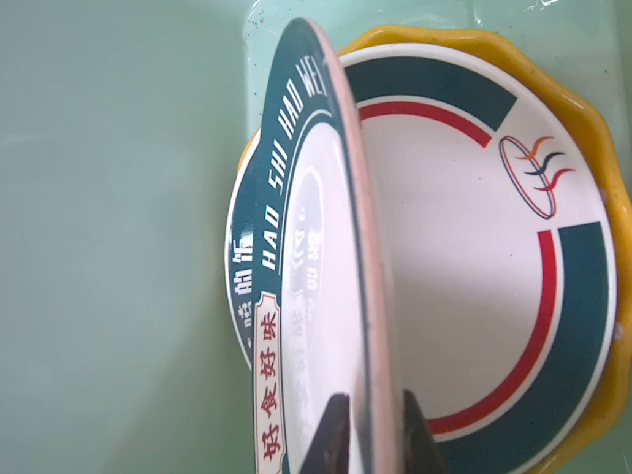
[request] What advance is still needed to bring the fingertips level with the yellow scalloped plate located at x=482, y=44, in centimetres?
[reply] Around 11.2 cm forward.
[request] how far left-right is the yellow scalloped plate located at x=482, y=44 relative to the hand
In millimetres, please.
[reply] Close to 49 mm to the right.
